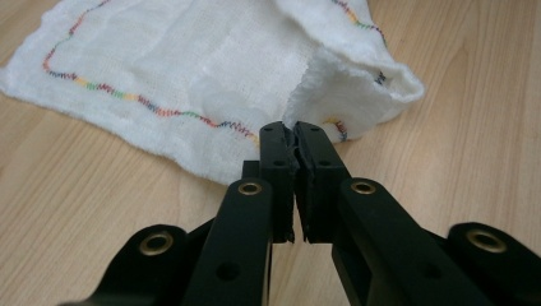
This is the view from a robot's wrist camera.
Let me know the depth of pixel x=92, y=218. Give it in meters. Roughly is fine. About 0.15 meters
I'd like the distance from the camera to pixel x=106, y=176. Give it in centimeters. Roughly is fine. About 16 centimeters
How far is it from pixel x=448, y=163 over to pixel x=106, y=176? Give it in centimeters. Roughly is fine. About 19 centimeters
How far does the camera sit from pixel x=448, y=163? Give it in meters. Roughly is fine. About 0.15 meters
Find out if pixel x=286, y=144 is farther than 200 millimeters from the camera No
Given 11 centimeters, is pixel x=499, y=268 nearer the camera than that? Yes
